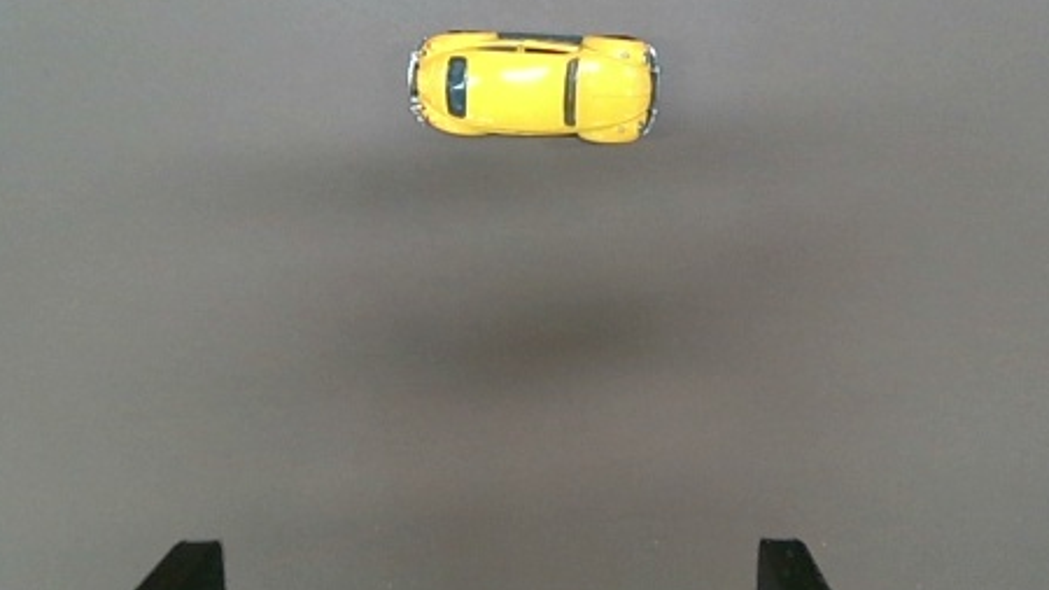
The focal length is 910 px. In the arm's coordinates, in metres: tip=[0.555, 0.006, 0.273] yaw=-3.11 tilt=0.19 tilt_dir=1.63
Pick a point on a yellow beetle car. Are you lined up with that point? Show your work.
Yellow beetle car: pixel (530, 85)
Going straight down, the gripper lands at: (524, 188)
Error right in the image ≈ 0.005 m
Error up in the image ≈ 0.054 m
Image right, in the arm's axes = (cos(yaw), sin(yaw)) = (cos(-3.11), sin(-3.11)) = (-1.000, -0.032)
Image up, in the arm's axes = (-sin(yaw), cos(yaw)) = (0.032, -1.000)
Move = error right × image right + error up × image up = 0.005 × (-1.000, -0.032) + 0.054 × (0.032, -1.000) = (-0.003, -0.054) m
Goal = tip + move = (0.555, 0.006) + (-0.003, -0.054) = (0.552, -0.048) m
Length of the move = √((-0.003)² + (-0.054)²) = 0.054 m
Lined up (within 0.02 m)? 0.054 ≥ 0.02, so no
